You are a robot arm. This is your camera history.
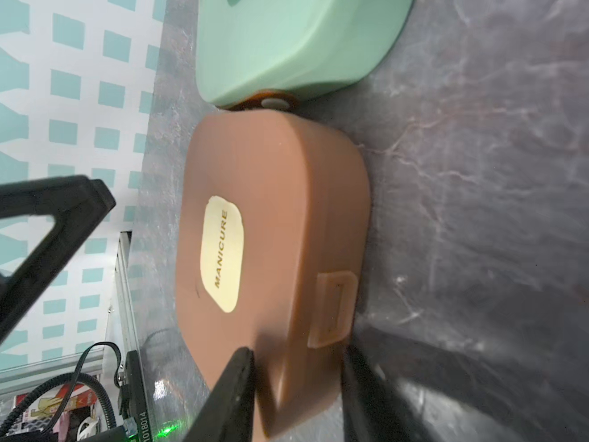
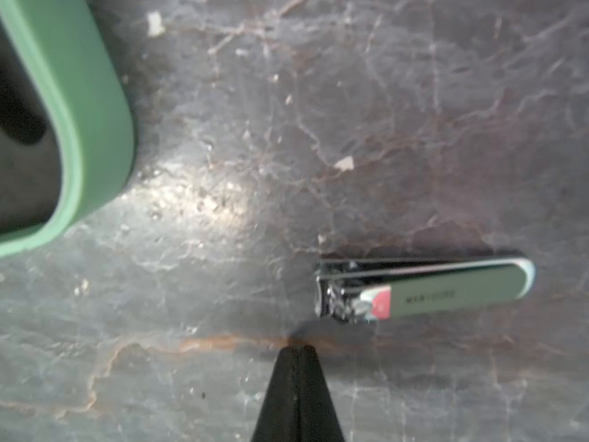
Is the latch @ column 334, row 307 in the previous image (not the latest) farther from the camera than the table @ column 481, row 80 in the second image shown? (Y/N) Y
